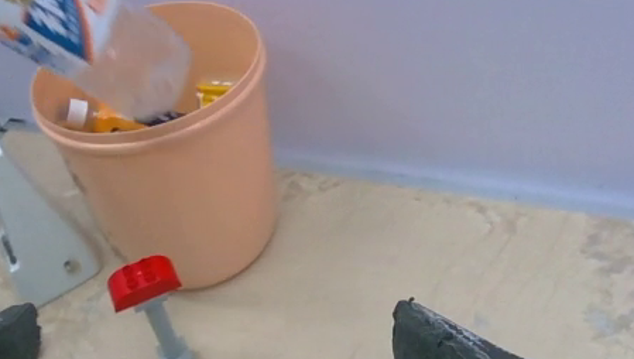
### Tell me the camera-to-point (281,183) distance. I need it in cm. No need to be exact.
Point (281,183) is at a depth of 82 cm.

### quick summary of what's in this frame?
A peach-coloured bin with containers in it stands against a pale wall, with a clear plastic container with a printed label at its rim, a grey plate with holes to the left, a red piece on a grey stem in front, and dark gripper fingers at the bottom edge.

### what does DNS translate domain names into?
IP addresses

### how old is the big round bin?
Can't tell from a photo.

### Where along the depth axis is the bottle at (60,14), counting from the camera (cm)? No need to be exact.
The camera is separated from the bottle at (60,14) by 37 cm.

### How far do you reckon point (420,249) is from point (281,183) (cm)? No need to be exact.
Straight-line distance, point (420,249) to point (281,183): 20 cm.

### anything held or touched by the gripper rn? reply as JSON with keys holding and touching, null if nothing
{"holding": null, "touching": null}

